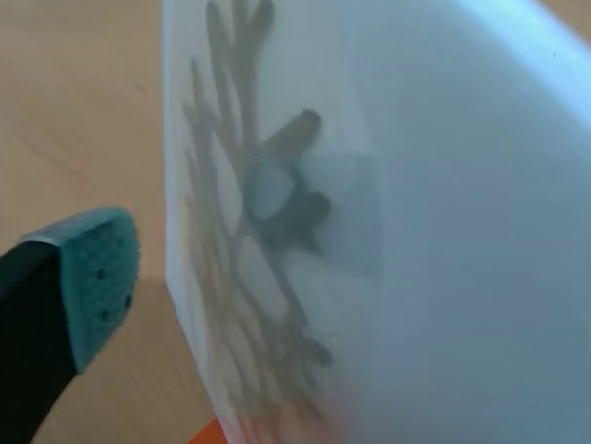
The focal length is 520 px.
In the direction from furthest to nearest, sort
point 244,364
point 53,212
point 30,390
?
point 53,212, point 244,364, point 30,390

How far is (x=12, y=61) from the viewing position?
0.248 m

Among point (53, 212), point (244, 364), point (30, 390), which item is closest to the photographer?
point (30, 390)

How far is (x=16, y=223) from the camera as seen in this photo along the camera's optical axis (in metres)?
0.193

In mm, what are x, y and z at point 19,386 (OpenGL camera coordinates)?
(-41, -25, -74)

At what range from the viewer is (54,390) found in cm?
8.2

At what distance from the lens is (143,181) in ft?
0.705

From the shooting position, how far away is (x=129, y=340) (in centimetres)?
17.3

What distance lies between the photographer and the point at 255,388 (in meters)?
0.097

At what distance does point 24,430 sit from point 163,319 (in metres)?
0.105

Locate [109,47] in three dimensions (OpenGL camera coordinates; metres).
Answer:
(-0.098, 0.092, -0.265)

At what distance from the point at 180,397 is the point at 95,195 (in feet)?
0.300

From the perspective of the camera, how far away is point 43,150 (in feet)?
0.711

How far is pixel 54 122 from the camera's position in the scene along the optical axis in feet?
0.745

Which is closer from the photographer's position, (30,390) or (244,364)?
(30,390)

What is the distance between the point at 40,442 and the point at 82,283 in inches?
3.76

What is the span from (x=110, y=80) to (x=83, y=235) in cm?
19.0

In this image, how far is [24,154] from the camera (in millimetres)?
214

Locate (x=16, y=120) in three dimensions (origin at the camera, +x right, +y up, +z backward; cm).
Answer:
(-12.7, 4.6, -22.5)

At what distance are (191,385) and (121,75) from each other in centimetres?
16.3

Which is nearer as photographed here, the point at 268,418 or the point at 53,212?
the point at 268,418
